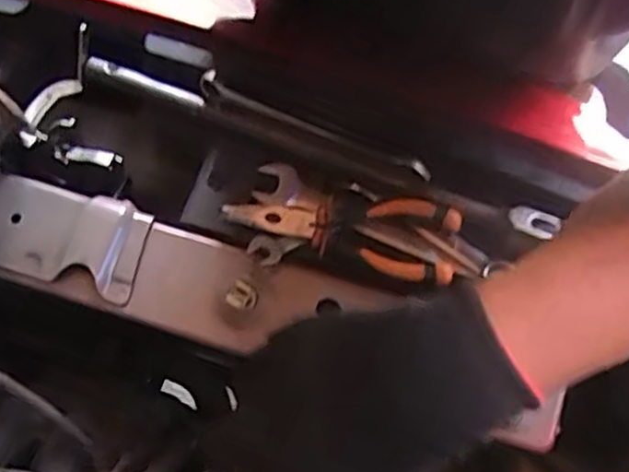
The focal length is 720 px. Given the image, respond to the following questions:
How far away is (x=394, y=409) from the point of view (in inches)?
11.20

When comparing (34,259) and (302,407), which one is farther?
(34,259)

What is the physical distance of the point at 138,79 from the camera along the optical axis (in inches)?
20.70

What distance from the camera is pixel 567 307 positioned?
0.919ft

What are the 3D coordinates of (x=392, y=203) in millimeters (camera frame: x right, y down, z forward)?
(50, -21, 457)

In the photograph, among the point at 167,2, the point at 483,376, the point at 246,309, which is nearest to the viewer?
the point at 483,376

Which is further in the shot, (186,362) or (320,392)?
(186,362)

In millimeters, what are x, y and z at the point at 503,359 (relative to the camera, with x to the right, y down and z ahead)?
(72, 47, 275)

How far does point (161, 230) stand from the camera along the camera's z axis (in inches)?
19.18

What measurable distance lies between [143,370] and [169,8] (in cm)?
115.9

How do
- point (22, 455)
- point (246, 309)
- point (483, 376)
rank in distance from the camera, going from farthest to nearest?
point (22, 455), point (246, 309), point (483, 376)

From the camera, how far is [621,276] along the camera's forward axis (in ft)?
0.937

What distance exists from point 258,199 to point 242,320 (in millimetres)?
82

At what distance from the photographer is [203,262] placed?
0.479 m

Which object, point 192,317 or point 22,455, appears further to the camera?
point 22,455

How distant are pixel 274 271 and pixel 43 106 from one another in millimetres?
233

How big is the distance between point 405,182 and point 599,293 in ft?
0.682

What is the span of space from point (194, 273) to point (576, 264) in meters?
0.264

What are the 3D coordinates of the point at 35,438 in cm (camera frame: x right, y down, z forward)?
(-21.2, 15.4, 53.7)

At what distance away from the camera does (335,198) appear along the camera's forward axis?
1.545ft

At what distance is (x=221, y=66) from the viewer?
504mm

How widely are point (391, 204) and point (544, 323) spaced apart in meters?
0.191

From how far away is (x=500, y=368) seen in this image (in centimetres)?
27.4
